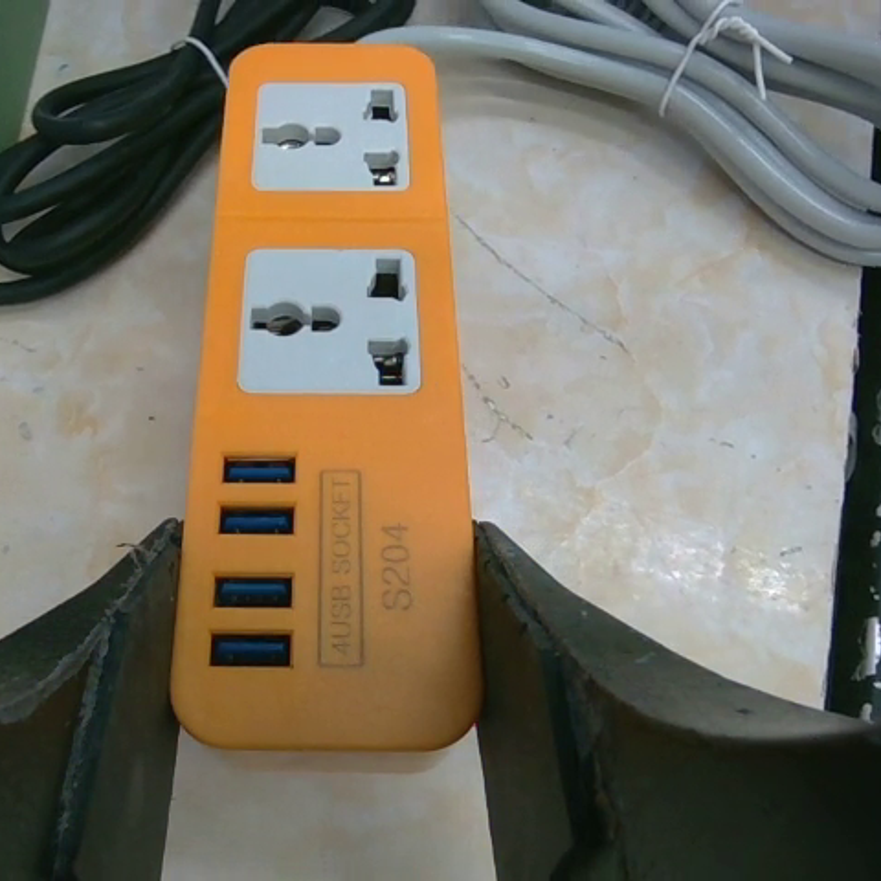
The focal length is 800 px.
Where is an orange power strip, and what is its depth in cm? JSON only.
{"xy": [325, 656], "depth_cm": 12.2}
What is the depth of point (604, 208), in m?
0.246
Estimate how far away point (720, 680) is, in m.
0.079
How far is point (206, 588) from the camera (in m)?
0.128
